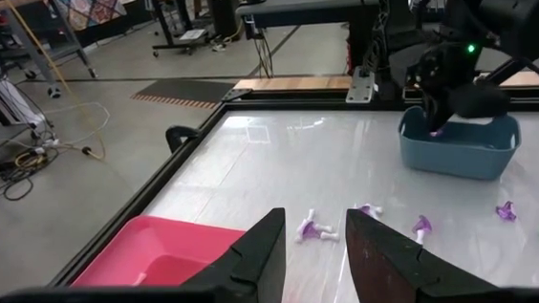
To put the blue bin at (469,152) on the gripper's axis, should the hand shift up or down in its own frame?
down
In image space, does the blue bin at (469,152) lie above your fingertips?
yes
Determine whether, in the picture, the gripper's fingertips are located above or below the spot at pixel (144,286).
above
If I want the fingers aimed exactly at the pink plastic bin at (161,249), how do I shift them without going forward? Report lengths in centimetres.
left by 17.8 cm, then down by 18.5 cm
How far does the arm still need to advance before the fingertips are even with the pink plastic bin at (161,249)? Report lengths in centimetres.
24.9 cm
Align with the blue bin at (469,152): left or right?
right
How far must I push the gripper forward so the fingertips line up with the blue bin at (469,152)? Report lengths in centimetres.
29.5 cm
